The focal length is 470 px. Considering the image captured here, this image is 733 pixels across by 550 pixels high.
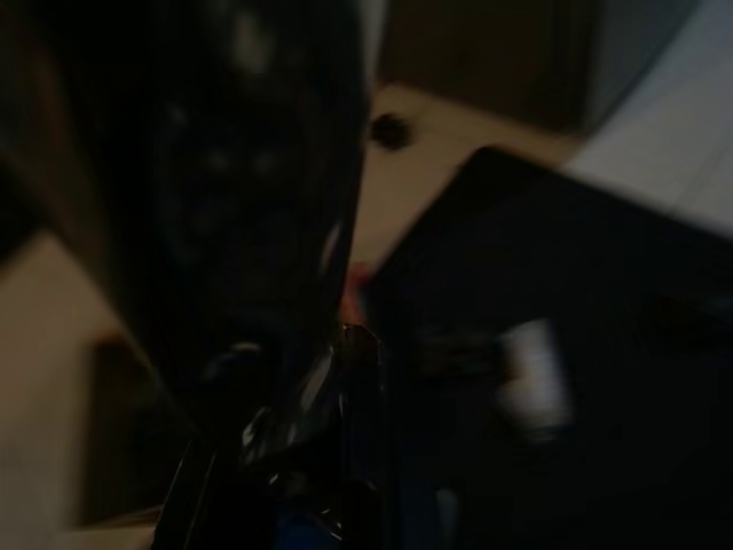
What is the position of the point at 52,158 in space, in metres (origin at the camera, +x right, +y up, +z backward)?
(-0.031, 0.011, -0.045)

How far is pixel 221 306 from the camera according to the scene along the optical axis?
0.197 ft

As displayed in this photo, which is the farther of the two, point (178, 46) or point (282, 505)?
point (282, 505)

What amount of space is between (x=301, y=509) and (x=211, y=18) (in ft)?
0.227

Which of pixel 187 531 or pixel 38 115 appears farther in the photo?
pixel 187 531

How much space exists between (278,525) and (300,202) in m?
0.051

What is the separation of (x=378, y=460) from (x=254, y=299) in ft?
0.092

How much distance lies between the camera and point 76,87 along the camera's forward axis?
4.1cm

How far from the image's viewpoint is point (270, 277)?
0.207 ft

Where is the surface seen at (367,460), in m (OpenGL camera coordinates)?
(0.000, -0.027, -0.065)

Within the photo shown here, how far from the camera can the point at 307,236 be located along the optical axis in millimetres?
64

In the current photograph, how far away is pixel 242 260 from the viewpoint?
0.059m

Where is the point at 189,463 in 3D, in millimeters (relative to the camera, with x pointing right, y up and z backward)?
(-27, -30, -70)

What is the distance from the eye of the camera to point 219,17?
0.148 feet

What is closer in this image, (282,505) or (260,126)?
(260,126)

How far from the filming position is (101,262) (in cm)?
5.2

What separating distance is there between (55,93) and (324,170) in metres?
0.029

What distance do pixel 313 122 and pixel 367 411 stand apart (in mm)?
42

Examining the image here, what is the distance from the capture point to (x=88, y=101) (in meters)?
0.042

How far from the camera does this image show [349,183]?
6.6cm
